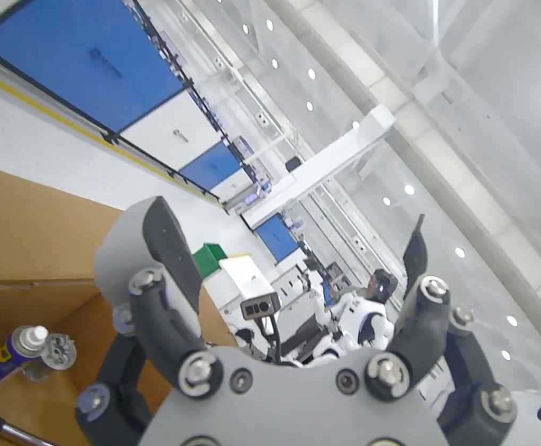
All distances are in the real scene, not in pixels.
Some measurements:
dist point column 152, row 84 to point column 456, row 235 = 6091 mm.
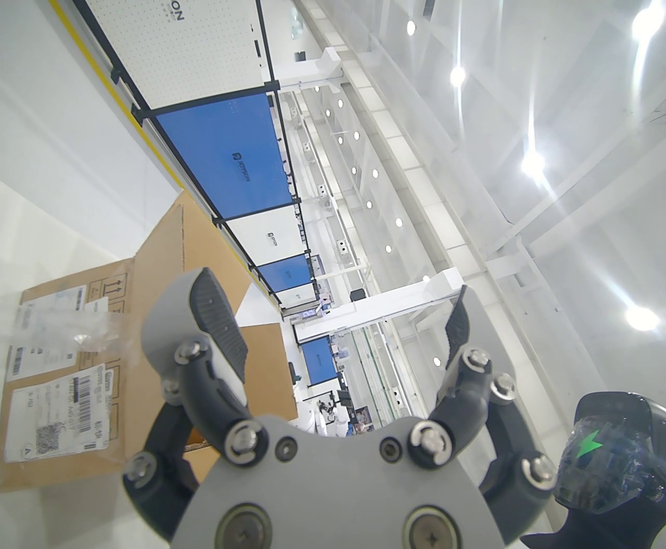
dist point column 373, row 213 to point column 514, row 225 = 4019 mm.
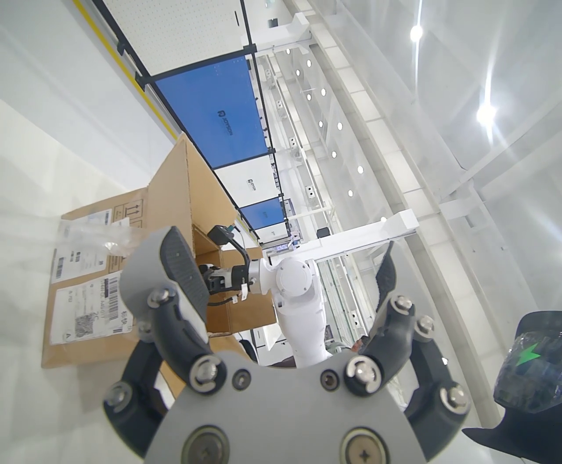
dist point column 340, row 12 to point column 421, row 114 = 4164 mm.
